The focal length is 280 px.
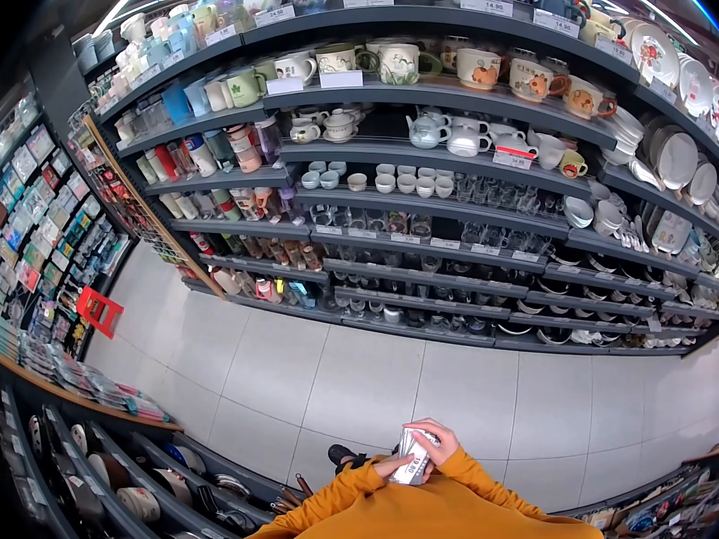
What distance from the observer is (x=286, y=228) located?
3.527 ft

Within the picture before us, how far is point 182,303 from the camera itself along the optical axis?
196.3cm

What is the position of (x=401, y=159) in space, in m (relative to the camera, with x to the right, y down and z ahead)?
(0.129, -0.344, 0.810)

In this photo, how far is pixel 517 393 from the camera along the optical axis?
4.289 feet

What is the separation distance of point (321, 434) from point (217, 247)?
1185 millimetres

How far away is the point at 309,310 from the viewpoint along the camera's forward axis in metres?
1.695

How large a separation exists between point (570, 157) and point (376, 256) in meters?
0.831

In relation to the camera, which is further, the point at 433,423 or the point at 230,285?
the point at 230,285

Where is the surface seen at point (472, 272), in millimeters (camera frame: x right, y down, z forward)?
(447, 9, 1034)

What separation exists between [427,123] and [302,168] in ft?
1.489

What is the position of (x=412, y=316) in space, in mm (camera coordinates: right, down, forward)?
(278, 246, 1408)

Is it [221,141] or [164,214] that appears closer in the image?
[221,141]

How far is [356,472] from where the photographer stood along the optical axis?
39.7cm

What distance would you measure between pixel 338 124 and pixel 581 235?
32.48 inches

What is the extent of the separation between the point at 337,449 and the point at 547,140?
5.334 ft

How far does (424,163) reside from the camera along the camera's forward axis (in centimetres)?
79.6

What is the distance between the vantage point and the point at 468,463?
0.369 metres

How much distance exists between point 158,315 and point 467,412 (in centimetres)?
252.1

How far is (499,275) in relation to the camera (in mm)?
1026

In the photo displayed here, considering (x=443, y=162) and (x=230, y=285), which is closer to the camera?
(x=443, y=162)

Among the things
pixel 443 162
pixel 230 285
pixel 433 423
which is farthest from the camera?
pixel 230 285

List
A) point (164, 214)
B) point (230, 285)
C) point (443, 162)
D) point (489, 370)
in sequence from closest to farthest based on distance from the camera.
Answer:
1. point (443, 162)
2. point (164, 214)
3. point (489, 370)
4. point (230, 285)

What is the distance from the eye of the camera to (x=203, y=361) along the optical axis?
1.703m
